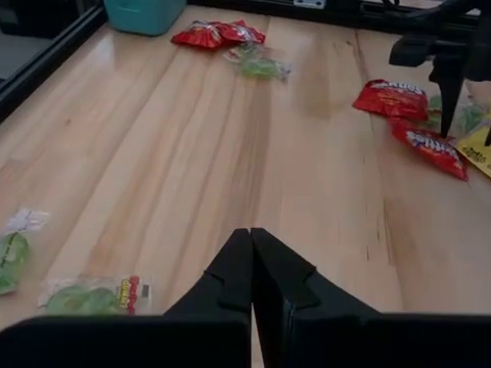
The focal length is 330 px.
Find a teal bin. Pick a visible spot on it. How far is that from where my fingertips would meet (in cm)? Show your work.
Where the fingertips would meet: at (244, 244), depth ≈ 11.0 cm
Teal bin: at (144, 16), depth ≈ 45.8 cm
Ahead = object depth - fingertip depth = 45.8 - 11.0 = 34.8 cm
Right of the fingertips ≈ -10.6 cm
Down from the fingertips ≈ -25.6 cm
Straight-line distance = sqrt(ahead^2 + right^2 + down^2) = sqrt(34.8^2 + (-10.6)^2 + (-25.6)^2) = 44.5 cm
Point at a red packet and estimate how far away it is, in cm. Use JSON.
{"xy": [390, 98], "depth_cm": 38.1}
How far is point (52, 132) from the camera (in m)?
0.336
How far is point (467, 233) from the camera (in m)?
0.281
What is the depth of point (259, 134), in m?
0.351
